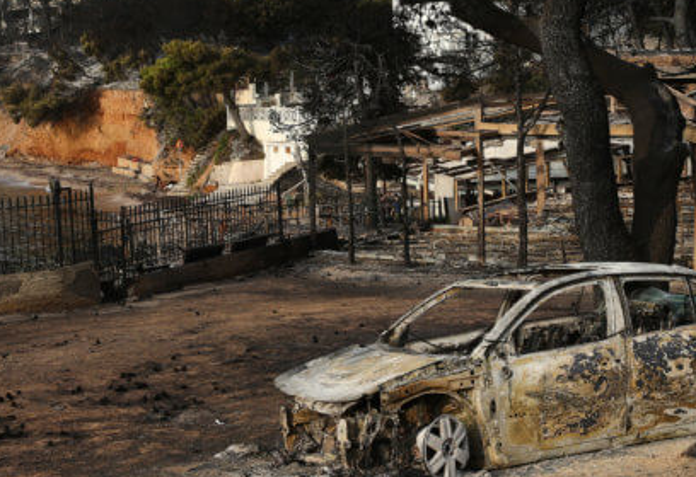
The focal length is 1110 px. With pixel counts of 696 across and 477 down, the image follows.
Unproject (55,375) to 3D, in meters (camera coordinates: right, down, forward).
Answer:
(-3.61, 1.69, 13.81)

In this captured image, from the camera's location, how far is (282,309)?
18.8m

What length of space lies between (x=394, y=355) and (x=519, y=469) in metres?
1.27

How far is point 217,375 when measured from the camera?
44.0ft

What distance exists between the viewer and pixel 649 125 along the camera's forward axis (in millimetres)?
12226

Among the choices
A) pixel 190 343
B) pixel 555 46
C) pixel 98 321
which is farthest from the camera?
pixel 98 321

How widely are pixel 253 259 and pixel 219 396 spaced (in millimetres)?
12371

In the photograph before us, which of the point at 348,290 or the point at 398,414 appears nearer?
the point at 398,414

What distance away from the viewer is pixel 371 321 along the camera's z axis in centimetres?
1684

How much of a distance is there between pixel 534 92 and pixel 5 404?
78.3 feet

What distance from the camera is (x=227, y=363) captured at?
46.2 ft

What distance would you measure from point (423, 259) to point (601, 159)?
1309 centimetres

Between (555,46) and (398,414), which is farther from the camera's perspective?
(555,46)

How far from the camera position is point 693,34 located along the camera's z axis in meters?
44.8

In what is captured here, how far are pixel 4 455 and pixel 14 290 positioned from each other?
10535mm

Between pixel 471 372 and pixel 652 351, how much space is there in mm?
1497

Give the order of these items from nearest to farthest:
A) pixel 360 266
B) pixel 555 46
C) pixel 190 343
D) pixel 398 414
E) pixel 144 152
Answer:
pixel 398 414
pixel 555 46
pixel 190 343
pixel 360 266
pixel 144 152

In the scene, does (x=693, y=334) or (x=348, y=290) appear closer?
(x=693, y=334)

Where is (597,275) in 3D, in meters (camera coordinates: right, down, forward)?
(1.95, 0.29, 8.72)

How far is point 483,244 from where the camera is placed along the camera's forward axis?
23733 mm

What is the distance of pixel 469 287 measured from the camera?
358 inches

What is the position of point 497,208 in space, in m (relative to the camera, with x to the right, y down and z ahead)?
(4.23, -0.85, 31.58)

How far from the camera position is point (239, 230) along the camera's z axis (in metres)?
27.4
